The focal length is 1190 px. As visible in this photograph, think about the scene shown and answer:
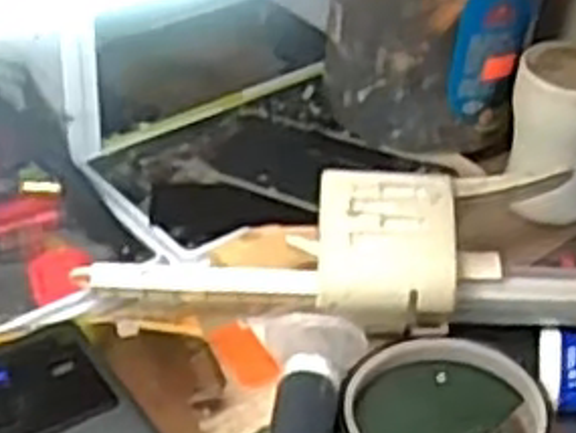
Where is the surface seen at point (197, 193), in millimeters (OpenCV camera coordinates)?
(-45, -12, 599)

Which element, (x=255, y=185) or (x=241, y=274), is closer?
(x=241, y=274)

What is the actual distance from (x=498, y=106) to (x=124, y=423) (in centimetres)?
25.9

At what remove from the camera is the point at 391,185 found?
53.3 centimetres

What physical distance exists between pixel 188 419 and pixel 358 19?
235mm

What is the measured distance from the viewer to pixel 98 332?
51.5 centimetres

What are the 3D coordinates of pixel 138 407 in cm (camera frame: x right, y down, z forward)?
(-5.9, 7.5, 48.5)

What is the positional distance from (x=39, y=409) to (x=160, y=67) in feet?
0.880

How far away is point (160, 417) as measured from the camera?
0.482 metres

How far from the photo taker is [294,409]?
0.477 metres

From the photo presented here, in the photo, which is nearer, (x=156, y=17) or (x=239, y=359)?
(x=239, y=359)

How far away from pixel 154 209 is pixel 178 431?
0.469 ft

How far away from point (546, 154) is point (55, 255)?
24.3cm

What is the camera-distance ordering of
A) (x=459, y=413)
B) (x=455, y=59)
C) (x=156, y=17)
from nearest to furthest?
(x=459, y=413) → (x=455, y=59) → (x=156, y=17)

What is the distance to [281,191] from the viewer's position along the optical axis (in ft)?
1.965

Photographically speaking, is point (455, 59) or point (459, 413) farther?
point (455, 59)

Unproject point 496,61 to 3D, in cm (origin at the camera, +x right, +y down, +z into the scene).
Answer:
(10.7, -7.9, 60.1)

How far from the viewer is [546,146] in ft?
1.920

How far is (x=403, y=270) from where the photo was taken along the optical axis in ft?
1.663

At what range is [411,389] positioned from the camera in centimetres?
52.0

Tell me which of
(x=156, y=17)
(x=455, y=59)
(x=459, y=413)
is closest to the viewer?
(x=459, y=413)

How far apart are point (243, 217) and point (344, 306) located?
0.315 feet

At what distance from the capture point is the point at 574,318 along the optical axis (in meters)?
0.522
